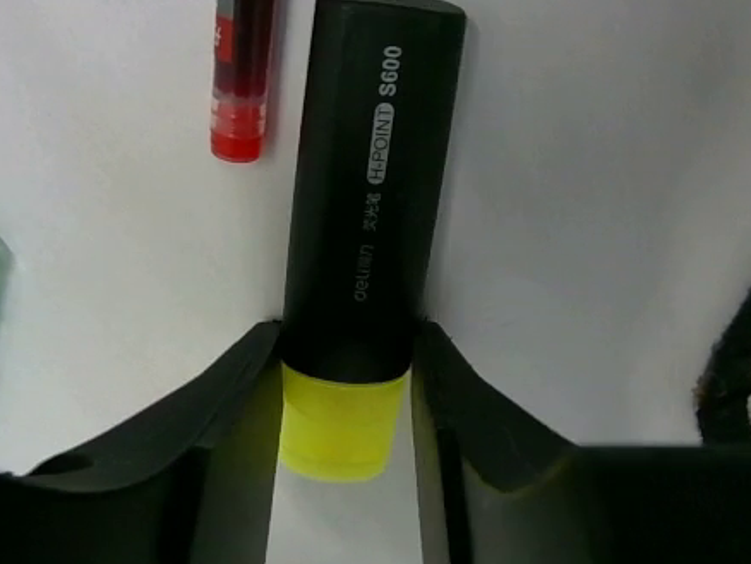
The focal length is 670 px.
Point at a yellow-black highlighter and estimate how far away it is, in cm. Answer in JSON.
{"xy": [386, 48], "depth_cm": 10.5}
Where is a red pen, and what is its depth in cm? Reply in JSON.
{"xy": [240, 117], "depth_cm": 11.6}
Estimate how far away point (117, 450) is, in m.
0.08
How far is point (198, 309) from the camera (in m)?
0.15
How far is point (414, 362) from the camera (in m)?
0.13
